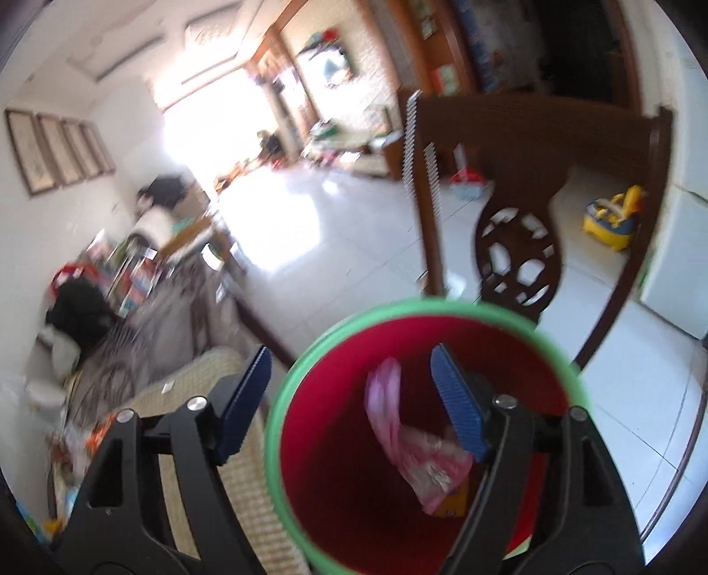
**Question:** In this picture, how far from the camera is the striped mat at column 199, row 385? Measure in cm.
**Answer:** 31.9 cm

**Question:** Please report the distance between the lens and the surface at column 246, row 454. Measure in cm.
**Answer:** 22.3 cm

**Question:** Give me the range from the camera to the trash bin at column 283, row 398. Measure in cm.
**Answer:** 20.8 cm

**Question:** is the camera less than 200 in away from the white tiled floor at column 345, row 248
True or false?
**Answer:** true

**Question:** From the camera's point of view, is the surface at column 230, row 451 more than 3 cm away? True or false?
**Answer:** true

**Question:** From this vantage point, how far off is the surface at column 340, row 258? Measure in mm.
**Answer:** 1818 mm

